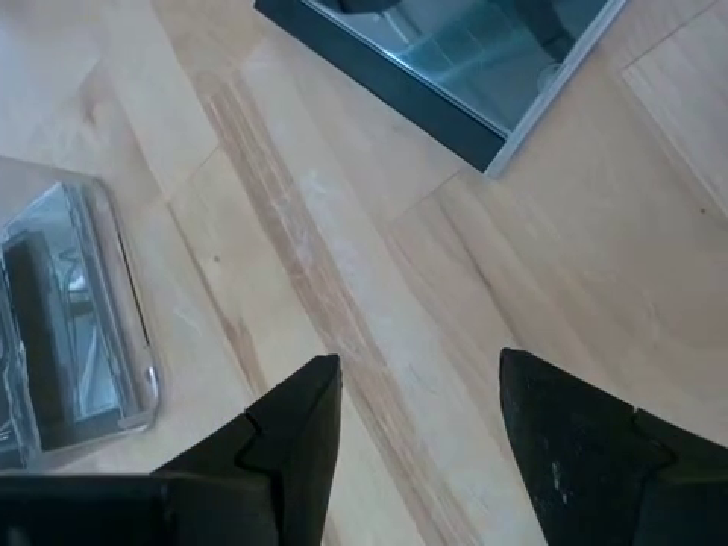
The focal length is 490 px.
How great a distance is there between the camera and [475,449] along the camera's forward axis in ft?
0.551

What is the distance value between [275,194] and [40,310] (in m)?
0.181

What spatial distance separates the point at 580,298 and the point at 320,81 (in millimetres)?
126

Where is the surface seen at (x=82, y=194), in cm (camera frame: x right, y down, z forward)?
(-15.6, -4.3, 27.3)

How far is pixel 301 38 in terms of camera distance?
0.196 metres

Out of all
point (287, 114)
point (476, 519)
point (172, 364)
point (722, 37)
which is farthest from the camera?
point (172, 364)

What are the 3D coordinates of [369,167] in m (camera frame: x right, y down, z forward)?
(0.002, -0.040, 0.185)

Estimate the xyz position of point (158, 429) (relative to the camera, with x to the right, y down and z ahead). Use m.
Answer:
(-0.108, 0.082, 0.257)

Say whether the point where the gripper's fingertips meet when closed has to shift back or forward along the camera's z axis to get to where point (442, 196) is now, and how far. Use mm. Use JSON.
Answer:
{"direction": "forward", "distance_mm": 61}

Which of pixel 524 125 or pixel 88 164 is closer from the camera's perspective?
pixel 524 125

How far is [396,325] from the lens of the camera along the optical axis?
182 millimetres

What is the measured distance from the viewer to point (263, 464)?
59mm

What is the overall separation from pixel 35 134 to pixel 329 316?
0.240 m

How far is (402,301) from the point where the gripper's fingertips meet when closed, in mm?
72

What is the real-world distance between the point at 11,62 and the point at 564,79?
0.339 metres

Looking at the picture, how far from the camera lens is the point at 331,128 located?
193 mm

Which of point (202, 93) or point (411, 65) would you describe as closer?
point (411, 65)

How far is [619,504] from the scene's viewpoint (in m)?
0.062

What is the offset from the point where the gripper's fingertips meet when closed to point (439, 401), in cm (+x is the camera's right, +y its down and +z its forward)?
(1.5, 2.5, 6.5)

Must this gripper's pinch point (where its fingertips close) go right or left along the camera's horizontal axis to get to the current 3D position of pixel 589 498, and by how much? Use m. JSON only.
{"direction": "right", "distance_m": 0.021}

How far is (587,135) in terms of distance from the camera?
0.145 metres

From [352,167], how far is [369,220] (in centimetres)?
2.2

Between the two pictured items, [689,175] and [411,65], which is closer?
[689,175]

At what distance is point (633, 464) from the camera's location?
59 mm

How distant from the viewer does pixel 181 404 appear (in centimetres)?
24.7

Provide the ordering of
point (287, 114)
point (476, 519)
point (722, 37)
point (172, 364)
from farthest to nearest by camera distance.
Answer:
point (172, 364) > point (287, 114) > point (476, 519) > point (722, 37)

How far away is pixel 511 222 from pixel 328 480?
0.339 feet
